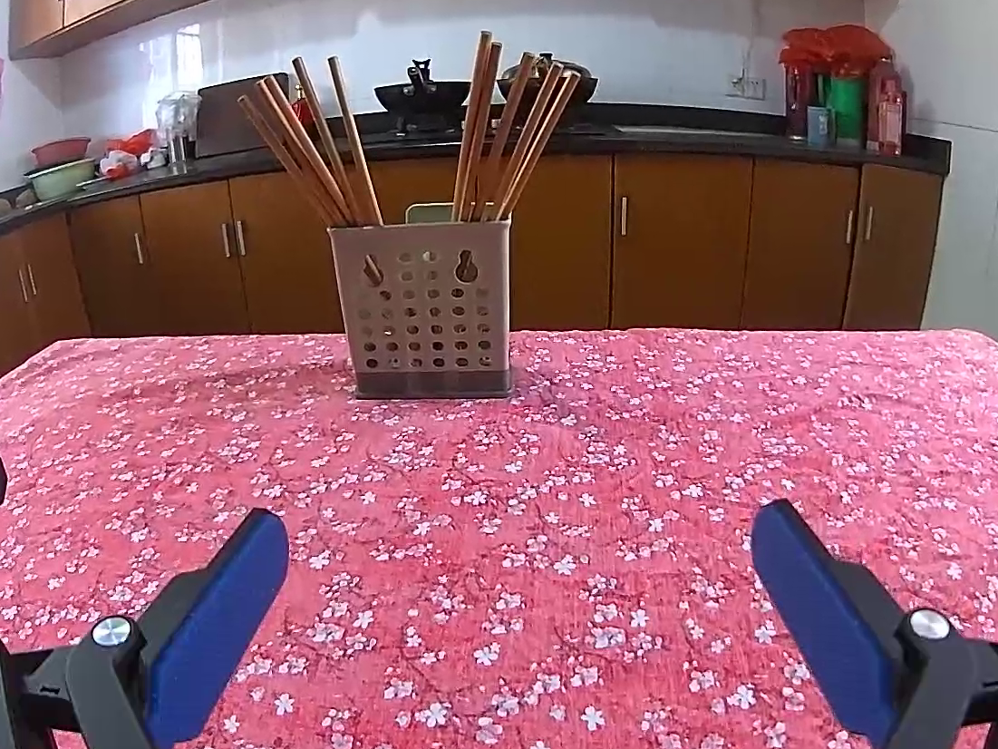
Please work out how wide the perforated beige utensil holder is.
12.7 centimetres

Okay, the red floral cloth versus the perforated beige utensil holder: which one's closer to the camera?
the red floral cloth

Could you work out the distance between the red floral cloth seen at x=524, y=695 and the perforated beige utensil holder seen at x=423, y=294?
28.6 centimetres

